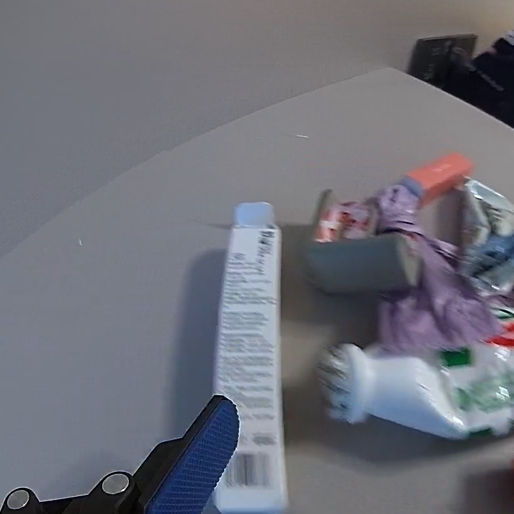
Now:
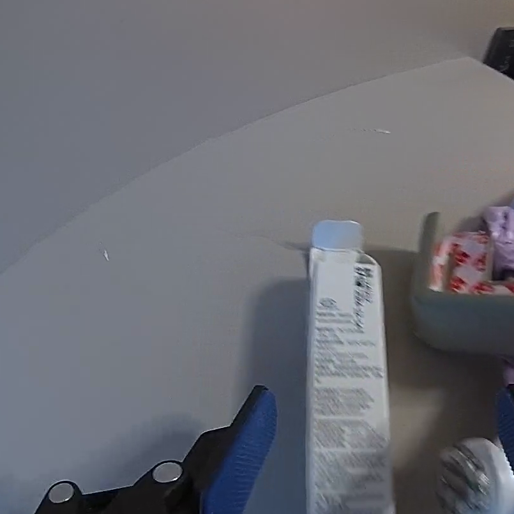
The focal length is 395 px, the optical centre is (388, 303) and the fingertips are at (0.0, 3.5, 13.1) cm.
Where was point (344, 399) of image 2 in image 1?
[244, 319]
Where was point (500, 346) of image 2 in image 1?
[370, 281]
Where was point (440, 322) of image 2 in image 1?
[324, 266]
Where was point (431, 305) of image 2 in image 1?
[315, 253]
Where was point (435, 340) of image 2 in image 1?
[325, 284]
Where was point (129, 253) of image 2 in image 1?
[94, 241]
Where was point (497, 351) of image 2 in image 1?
[369, 286]
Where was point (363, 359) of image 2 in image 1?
[261, 292]
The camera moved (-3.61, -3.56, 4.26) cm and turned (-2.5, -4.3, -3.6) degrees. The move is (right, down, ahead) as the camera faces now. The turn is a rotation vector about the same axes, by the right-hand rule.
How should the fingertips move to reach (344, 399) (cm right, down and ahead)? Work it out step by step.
Same point in image 1: (244, 319)
Lens distortion: small
With the camera's turn undone = (244, 319) rotated by (2.5, 4.3, 3.6) degrees = (277, 294)
Parallax in y = 294 - 399 = -105 px
Pixels from centre = 294 - 303 = -9 px
Depth = (focal length * move down - pixels from centre * move ahead) / parallax = (395 * (-3.56) - (-9) * 4.26) / (-105) = (-1406.2 - (-38.34)) / (-105) = -1367.86 / (-105) = 13.0 cm
Right of the camera = (x - centre x) * depth / focal length = (344 - 388) * 13.0 / 395 = -1.4 cm
Down from the camera = (y - centre y) * depth / focal length = (399 - 303) * 13.0 / 395 = 3.2 cm
From the fingertips = (right, down, depth) - fingertips = (-1.4, 3.2, 13.0) - (0.0, 3.5, 13.1) = (-1.4, -0.3, -0.1) cm
Between the fingers? yes
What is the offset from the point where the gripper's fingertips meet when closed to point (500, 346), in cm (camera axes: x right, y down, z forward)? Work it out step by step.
Same point in image 1: (370, 281)
Lens distortion: small
With the camera's turn undone = (370, 281) rotated by (2.5, 4.3, 3.6) degrees = (402, 264)
Parallax in x = 402 - 500 = -98 px
Pixels from centre = 402 - 388 = 14 px
Depth = (focal length * move right - pixels from centre * move ahead) / parallax = (395 * (-3.61) - 14 * 4.26) / (-98) = (-1425.95 - 59.64) / (-98) = -1485.59 / (-98) = 15.2 cm
Right of the camera: about 4.5 cm
Down from the camera: about 1.7 cm
From the fingertips = (right, down, depth) - fingertips = (4.5, 1.7, 15.2) - (0.0, 3.5, 13.1) = (4.5, -1.8, 2.1) cm
Between the fingers? no
